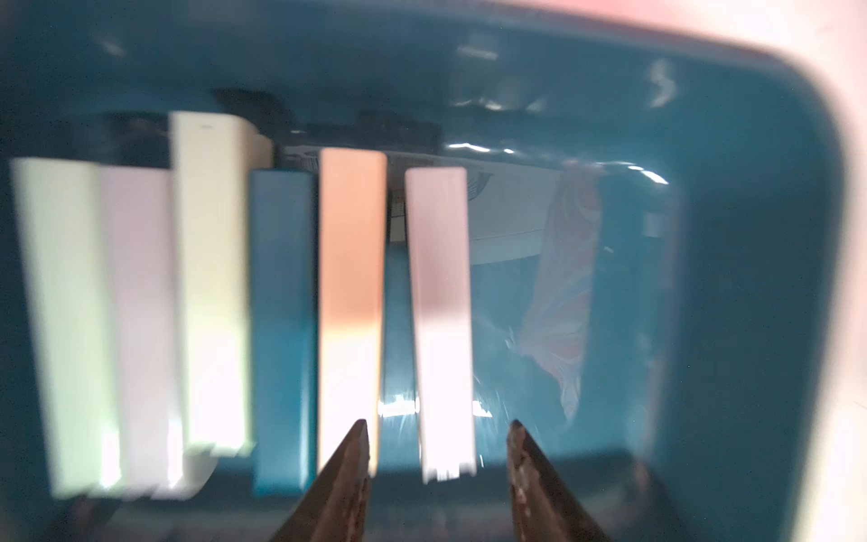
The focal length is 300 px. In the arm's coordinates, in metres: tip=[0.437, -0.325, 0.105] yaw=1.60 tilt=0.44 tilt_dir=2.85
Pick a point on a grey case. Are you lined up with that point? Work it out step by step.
Grey case: at (439, 305)
Going straight down, the gripper lands at: (418, 377)
Error right in the image ≈ 0.009 m
Error up in the image ≈ 0.032 m
Image right, in the arm's axes = (cos(yaw), sin(yaw)) = (cos(1.60), sin(1.60)) = (-0.029, 1.000)
Image up, in the arm's axes = (-sin(yaw), cos(yaw)) = (-1.000, -0.029)
Move = error right * image right + error up * image up = 0.009 * (-0.029, 1.000) + 0.032 * (-1.000, -0.029) = (-0.032, 0.008) m
Goal = tip + move = (0.437, -0.325) + (-0.032, 0.008) = (0.405, -0.317) m
Distance to move = sqrt((-0.032)^2 + 0.008^2) = 0.033 m
Lined up (within 0.02 m)? 0.033 >= 0.02, so no
